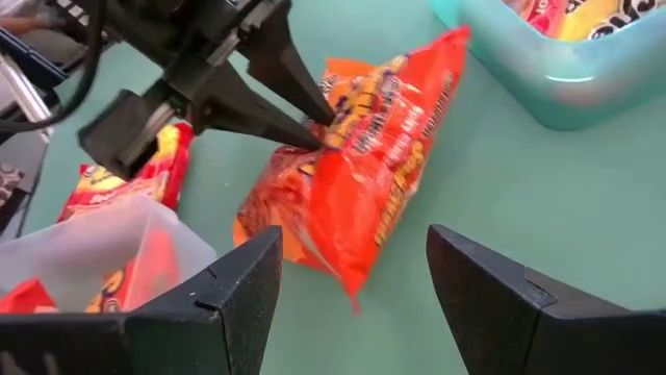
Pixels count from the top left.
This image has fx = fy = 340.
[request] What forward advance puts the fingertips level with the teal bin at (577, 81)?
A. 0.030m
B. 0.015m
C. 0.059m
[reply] C
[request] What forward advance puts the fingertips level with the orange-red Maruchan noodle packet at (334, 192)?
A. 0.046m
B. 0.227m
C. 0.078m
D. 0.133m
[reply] C
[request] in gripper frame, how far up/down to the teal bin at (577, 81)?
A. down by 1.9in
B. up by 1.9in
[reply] B
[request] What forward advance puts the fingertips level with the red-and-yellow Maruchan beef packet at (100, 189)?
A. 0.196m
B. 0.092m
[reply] A
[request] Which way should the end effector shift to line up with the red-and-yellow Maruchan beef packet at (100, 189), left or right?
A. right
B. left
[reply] B
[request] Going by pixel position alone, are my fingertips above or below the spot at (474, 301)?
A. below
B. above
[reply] B
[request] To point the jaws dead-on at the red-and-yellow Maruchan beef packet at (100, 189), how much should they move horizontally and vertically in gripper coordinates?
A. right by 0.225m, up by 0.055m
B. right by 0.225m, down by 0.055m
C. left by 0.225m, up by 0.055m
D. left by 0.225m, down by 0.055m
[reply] D
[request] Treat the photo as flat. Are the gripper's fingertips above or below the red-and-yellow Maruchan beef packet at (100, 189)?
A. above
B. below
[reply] B
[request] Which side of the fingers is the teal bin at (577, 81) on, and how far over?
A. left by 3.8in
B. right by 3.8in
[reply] B
